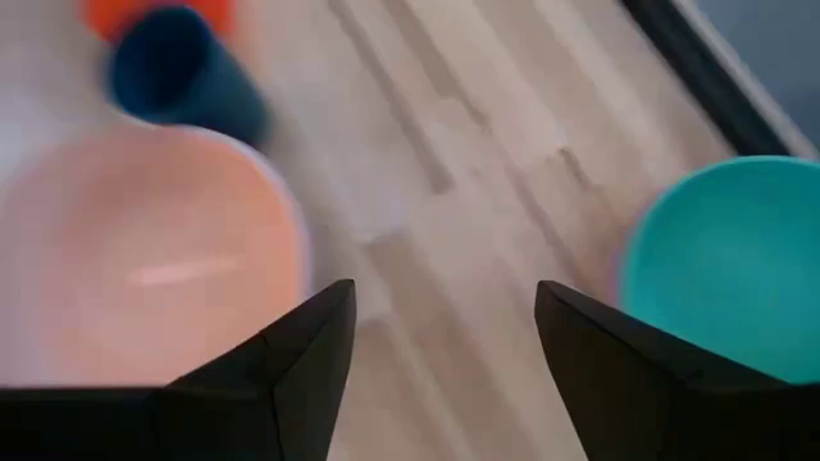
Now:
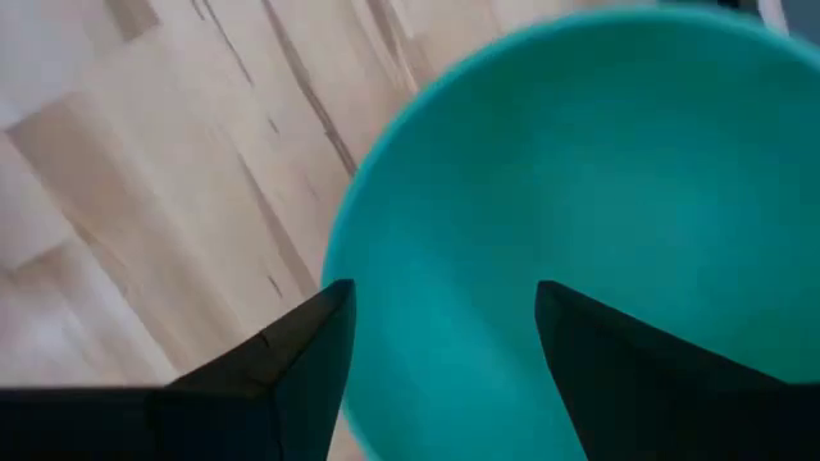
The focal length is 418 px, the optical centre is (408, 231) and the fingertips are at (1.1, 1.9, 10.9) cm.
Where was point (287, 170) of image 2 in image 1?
[530, 266]
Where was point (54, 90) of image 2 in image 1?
[390, 220]
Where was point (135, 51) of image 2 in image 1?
[441, 201]
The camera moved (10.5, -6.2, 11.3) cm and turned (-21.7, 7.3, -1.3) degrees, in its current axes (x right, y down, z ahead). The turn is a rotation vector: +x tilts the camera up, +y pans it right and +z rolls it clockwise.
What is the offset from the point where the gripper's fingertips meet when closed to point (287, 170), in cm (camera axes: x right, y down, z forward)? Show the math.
Same point in image 1: (530, 266)
Lens distortion: small
Without the rotation = (530, 266) rotated by (21.7, -7.3, 1.3) degrees = (478, 107)
Disparity in x = 478 − 287 = 191 px
Pixels from centre = 478 − 408 = 70 px
Depth = (focal length × move right − pixels from centre × move ahead) / disparity = (418 × 10.5 − 70 × 11.3) / 191 = (4389 − 791) / 191 = 3598 / 191 = 18.8 cm
Right of the camera = (x − centre x) × depth / focal length = (287 − 408) × 18.8 / 418 = -5.4 cm
Down from the camera = (y − centre y) × depth / focal length = (170 − 231) × 18.8 / 418 = -2.7 cm
Offset = (right, down, depth) − fingertips = (-5.4, -2.7, 18.8) − (1.1, 1.9, 10.9) = (-6.5, -4.6, 7.9) cm
Between the fingers? no
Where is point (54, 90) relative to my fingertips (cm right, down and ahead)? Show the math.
Same point in image 1: (390, 220)
Lens distortion: small
Without the rotation = (390, 220) rotated by (21.7, -7.3, 1.3) degrees = (334, 49)
Disparity in x = 334 − 54 = 280 px
Pixels from centre = 334 − 408 = -74 px
Depth = (focal length × move right − pixels from centre × move ahead) / disparity = (418 × 10.5 − (-74) × 11.3) / 280 = (4389 − (-836.2)) / 280 = 5225.2 / 280 = 18.7 cm
Right of the camera ≈ -16.0 cm
Down from the camera ≈ -6.4 cm
Offset = (right, down, depth) − fingertips = (-16.0, -6.4, 18.7) − (1.1, 1.9, 10.9) = (-17.1, -8.3, 7.8) cm
Between the fingers? no
